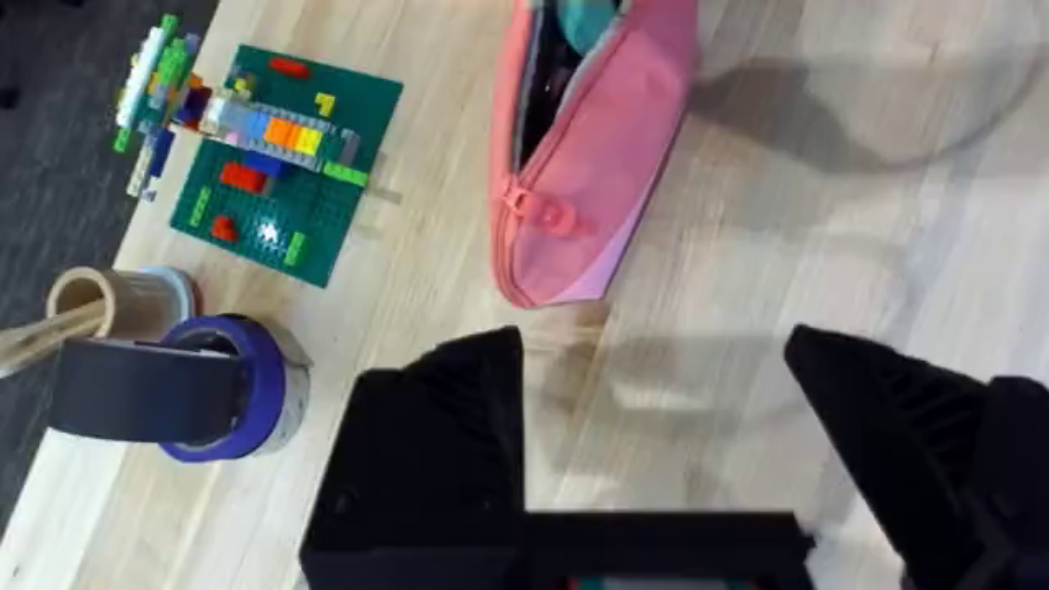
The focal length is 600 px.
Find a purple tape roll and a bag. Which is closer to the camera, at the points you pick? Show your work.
Purple tape roll: at (235, 328), depth ≈ 39.1 cm
Bag: at (587, 107), depth ≈ 30.3 cm
Compare the depths: 30.3 < 39.1
Closer to the camera: bag
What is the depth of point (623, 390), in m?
0.361
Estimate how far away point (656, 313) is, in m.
0.361
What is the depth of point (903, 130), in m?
0.336
